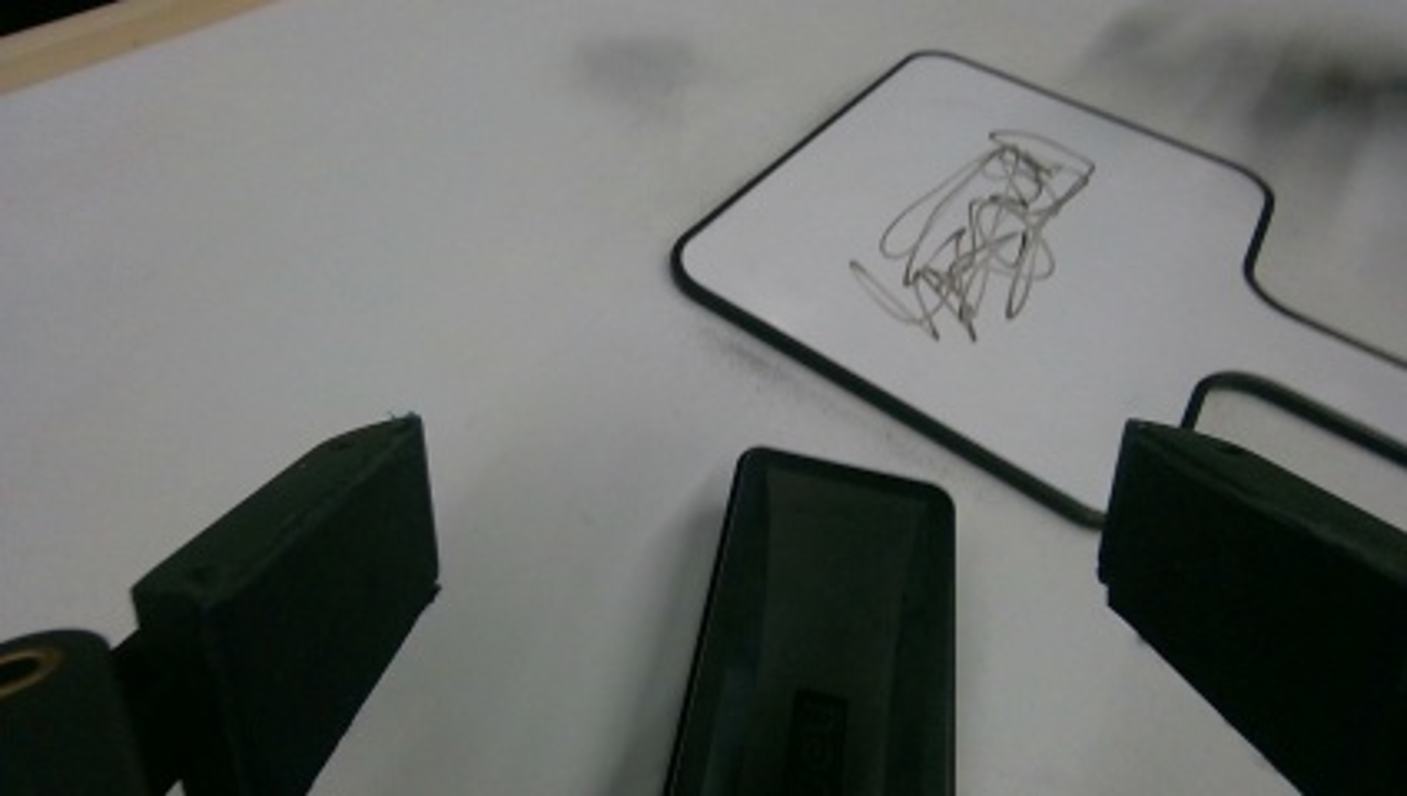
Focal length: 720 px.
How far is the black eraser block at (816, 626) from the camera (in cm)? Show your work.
True size ≈ 4.8 cm
Edge pixels: (704, 622), (949, 631)
Size in the image = √((949 − 704)² + (631 − 622)²) = 245 px
Distance from the camera = focal length × true size ÷ size in the image = 720 × 4.8 ÷ 245 = 14.1 cm
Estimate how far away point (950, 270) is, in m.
0.242
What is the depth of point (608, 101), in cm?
30.0
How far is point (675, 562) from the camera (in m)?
0.176
